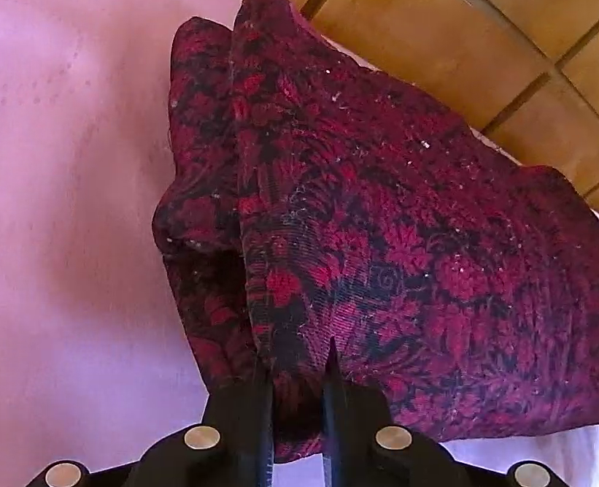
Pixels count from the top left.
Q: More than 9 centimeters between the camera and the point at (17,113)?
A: yes
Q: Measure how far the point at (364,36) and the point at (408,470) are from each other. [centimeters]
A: I get 60.4 centimeters.
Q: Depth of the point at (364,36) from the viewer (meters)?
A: Roughly 0.574 meters from the viewpoint.
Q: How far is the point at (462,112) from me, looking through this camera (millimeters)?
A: I'd say 697 millimeters.
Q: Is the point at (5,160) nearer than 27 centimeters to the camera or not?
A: yes
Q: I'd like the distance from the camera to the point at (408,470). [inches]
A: Approximately 2.8 inches.
